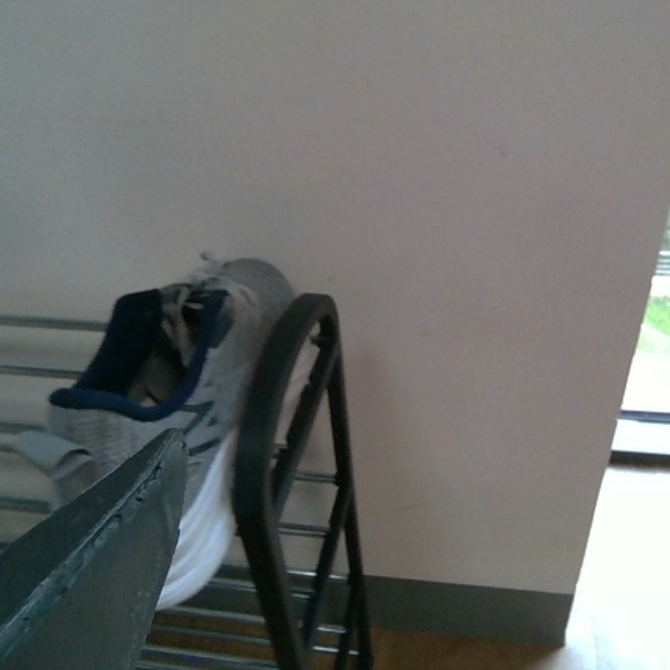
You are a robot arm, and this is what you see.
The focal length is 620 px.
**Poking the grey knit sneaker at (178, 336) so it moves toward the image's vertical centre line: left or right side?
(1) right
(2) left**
2

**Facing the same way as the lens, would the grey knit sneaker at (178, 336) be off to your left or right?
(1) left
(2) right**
1

